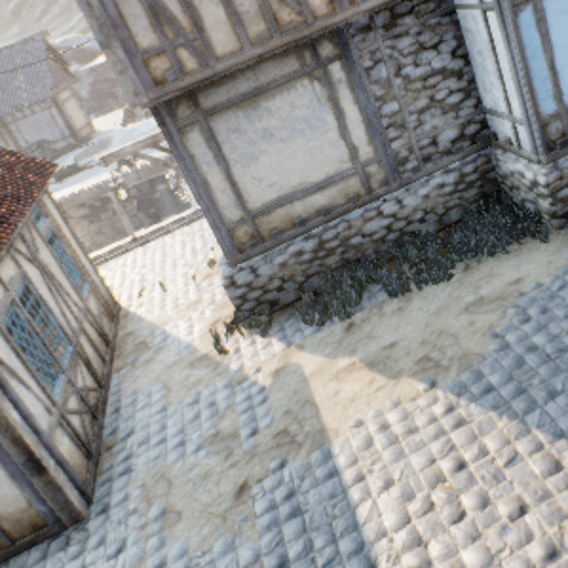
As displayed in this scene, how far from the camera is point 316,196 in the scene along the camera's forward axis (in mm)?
9921

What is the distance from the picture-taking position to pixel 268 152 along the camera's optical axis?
31.1ft

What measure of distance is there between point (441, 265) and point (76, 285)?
252 inches

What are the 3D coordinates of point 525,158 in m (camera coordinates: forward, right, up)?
(9.10, 3.84, 2.01)

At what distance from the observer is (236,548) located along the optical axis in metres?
6.82

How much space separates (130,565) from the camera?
7.29m

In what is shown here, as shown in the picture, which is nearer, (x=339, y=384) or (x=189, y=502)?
(x=189, y=502)

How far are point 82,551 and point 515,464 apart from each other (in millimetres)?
5024

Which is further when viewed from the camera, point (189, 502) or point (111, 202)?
point (111, 202)

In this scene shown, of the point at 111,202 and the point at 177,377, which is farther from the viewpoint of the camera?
the point at 111,202

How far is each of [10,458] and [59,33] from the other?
83689 mm

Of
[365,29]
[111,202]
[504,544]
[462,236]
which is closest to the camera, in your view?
[504,544]

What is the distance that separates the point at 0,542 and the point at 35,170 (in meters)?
6.75

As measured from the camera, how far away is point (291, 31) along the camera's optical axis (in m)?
8.18

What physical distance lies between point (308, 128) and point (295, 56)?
3.73 feet

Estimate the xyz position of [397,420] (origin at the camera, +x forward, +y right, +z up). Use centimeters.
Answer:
(724, 136, -154)

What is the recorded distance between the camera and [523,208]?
31.8 feet

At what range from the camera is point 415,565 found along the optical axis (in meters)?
5.74

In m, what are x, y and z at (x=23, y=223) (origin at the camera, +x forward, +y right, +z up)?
(10.05, -4.03, 1.04)

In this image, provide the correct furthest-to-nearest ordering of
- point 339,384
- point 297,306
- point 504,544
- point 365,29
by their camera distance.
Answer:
1. point 297,306
2. point 365,29
3. point 339,384
4. point 504,544

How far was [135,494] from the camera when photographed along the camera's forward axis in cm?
820

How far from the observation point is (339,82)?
9.17m

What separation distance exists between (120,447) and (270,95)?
548cm
